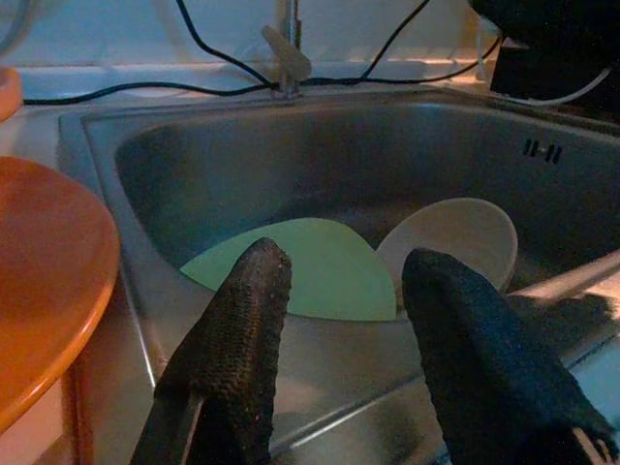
Say whether the surface at 174,360 sits closer to the lens than the pale bowl at 448,237 does. Answer yes or no.

yes

Camera distance of the surface at 380,449?

98mm

Compute the depth of the surface at 435,383 in camera coordinates.

79mm

How far away from the viewer does the surface at 376,91 sit?

568mm

Report the depth value at the surface at 110,54.

435mm

What's the range from the camera to the surface at 482,321?

67mm

What depth does the camera see the surface at 505,53 at?

563mm

Can you measure the surface at 110,54 to the pale bowl at 448,237?

426mm

